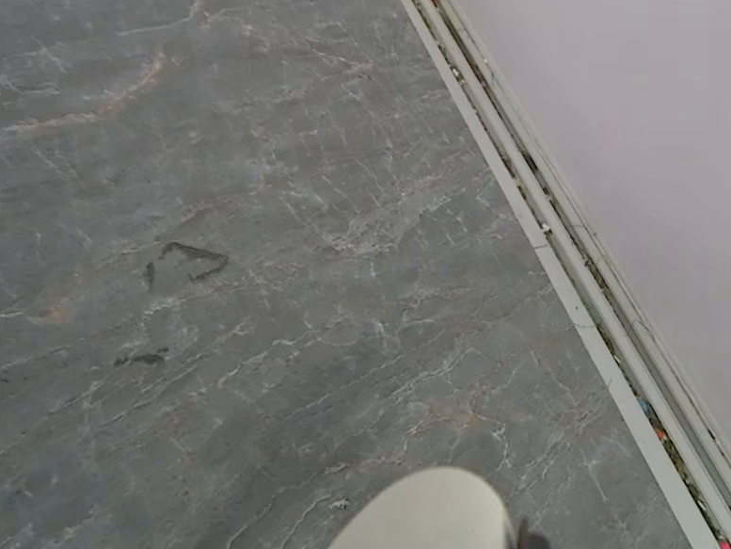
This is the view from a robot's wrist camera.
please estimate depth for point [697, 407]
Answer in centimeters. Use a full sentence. Point [697, 407] appears at a camera distance of 44.9 centimeters.
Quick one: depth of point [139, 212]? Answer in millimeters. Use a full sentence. The estimated depth of point [139, 212] from the camera is 473 millimeters.
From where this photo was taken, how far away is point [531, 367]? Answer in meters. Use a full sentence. From the viewpoint of this photo, point [531, 367] is 0.420 meters away.
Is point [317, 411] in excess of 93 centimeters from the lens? nope
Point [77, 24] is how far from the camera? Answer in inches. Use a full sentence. In camera coordinates, point [77, 24] has a depth of 22.2 inches.
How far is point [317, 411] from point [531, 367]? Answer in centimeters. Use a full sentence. Point [317, 411] and point [531, 367] are 13.9 centimeters apart.
